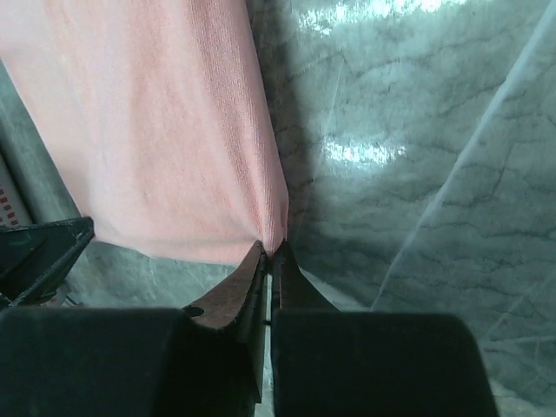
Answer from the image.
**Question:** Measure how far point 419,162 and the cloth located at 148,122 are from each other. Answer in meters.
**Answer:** 0.123 m

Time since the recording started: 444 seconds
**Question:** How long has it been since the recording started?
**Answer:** 444 seconds

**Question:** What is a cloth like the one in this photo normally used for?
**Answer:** It is normally used for wiping or drying things.

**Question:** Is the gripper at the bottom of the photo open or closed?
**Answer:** The gripper is closed, with its tips pinched together.

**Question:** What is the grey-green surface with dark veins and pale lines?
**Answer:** A marbled tabletop

